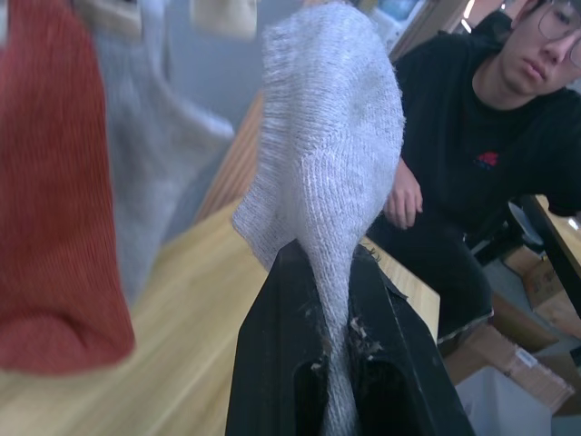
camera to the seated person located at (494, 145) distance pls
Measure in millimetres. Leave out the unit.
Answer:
820
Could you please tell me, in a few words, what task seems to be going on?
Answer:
Handling or hanging up socks
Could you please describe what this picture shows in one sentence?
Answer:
A black gripper holds a light grey knitted item, possibly a sock, above a wooden surface, with red and grey fabric items hanging on the left and a person in dark clothes sitting in the background.
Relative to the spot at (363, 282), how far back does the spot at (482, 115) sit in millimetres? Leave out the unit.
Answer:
748
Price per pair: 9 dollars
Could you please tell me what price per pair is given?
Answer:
The price given is 9 dollars per pair.
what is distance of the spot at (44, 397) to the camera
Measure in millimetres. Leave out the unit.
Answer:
188
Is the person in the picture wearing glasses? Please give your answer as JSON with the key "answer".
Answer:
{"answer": "yes"}
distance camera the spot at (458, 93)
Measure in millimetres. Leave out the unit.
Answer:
829
